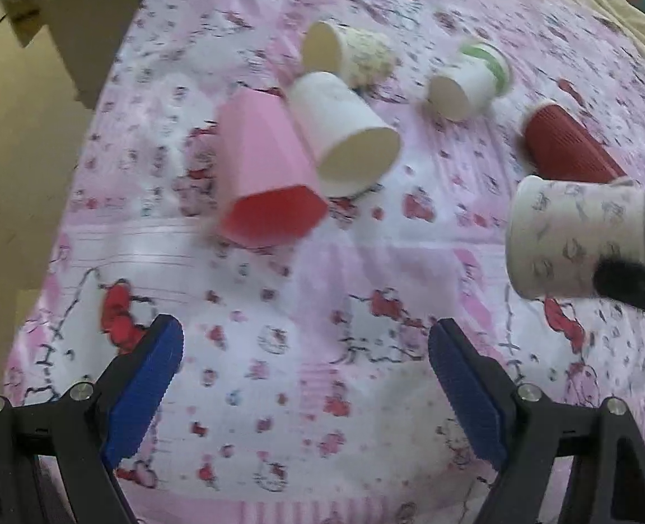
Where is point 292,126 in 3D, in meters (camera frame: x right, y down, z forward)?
(-0.020, -0.092, 0.221)

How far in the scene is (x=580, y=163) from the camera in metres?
0.244

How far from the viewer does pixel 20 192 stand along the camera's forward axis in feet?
2.443

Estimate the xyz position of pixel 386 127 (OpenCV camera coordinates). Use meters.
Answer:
(0.043, -0.087, 0.211)

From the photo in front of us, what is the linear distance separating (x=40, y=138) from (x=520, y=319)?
1318mm

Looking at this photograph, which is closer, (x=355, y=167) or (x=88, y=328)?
(x=88, y=328)

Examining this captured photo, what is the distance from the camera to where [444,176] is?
285 mm

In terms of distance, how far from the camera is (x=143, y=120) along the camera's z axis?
260mm

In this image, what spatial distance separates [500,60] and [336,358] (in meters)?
0.322

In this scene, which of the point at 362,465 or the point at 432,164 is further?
the point at 432,164

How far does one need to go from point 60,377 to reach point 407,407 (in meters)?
0.225

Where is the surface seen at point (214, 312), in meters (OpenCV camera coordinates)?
(-0.066, 0.032, 0.204)

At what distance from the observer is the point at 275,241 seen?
225 millimetres

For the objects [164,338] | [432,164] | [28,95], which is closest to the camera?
[164,338]

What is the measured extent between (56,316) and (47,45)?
1.692 meters

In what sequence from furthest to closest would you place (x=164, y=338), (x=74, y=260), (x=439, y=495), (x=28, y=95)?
(x=28, y=95) → (x=74, y=260) → (x=439, y=495) → (x=164, y=338)

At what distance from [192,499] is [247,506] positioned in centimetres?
2.9

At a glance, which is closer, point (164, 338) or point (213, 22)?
point (164, 338)

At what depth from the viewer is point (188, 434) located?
16.2cm

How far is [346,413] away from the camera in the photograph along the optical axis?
7.53 inches

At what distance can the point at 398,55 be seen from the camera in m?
0.345

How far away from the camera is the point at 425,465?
0.577 feet

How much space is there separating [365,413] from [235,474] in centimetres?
8.3
